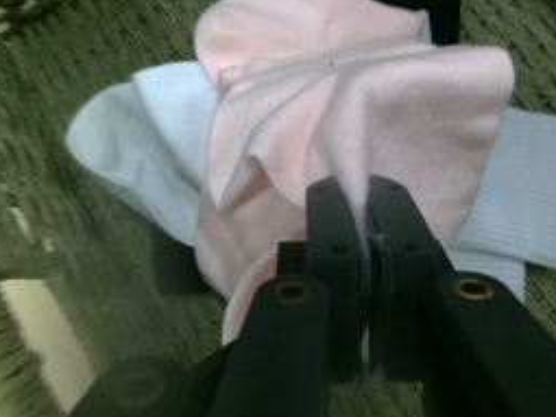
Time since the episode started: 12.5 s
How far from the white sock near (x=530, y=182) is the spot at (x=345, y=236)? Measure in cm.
15.6 centimetres
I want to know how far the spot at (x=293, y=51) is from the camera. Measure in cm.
20.1 centimetres
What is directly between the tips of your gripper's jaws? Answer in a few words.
A piece of pink fabric
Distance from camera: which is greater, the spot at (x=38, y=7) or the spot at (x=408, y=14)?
the spot at (x=38, y=7)
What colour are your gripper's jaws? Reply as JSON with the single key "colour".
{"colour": "black"}
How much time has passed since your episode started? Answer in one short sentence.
12.5 seconds have passed since the episode started.
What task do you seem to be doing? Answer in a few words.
Picking up socks
